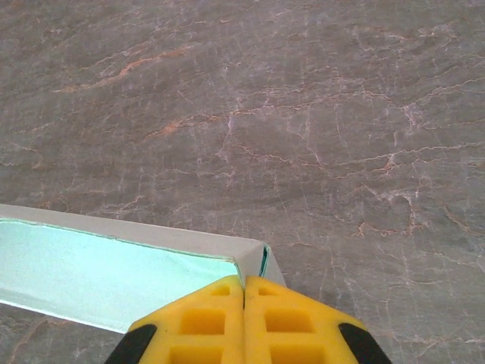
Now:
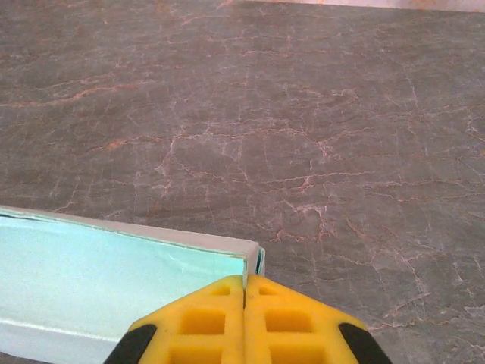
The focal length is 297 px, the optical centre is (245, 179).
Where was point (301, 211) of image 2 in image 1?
[386, 198]
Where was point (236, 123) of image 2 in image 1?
[300, 90]
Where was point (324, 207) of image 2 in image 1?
[415, 193]
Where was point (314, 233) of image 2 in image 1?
[403, 226]
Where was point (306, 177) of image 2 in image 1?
[390, 155]
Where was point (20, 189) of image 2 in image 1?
[91, 184]
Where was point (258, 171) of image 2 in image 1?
[331, 151]
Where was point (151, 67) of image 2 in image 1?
[194, 26]
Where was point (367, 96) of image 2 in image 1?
[471, 32]
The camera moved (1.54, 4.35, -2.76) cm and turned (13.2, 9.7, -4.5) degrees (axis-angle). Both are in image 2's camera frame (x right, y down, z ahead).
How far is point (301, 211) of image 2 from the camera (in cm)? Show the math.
Match in image 1: (386, 198)
Lens distortion: small
Without the rotation = (386, 198) rotated by (-13.2, -9.7, 4.5) degrees = (329, 275)
Shift in y = 275 − 211 = 64 px
Pixels from centre = 275 − 179 = 96 px
Depth = (focal length × move down − pixels from centre × move ahead) ÷ shift = (297 × 4.35 − 96 × (-2.76)) ÷ 64 = (1291.95 − (-264.96)) ÷ 64 = 1556.91 ÷ 64 = 24.3 cm
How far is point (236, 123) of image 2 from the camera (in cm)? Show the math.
Match in image 1: (300, 90)
Lens distortion: small
Without the rotation = (300, 90) rotated by (-13.2, -9.7, 4.5) degrees = (252, 164)
Shift in y = 164 − 123 = 41 px
Pixels from centre = 164 − 179 = -15 px
Depth = (focal length × move down − pixels from centre × move ahead) ÷ shift = (297 × 4.35 − (-15) × (-2.76)) ÷ 41 = (1291.95 − 41.4) ÷ 41 = 1250.55 ÷ 41 = 30.5 cm
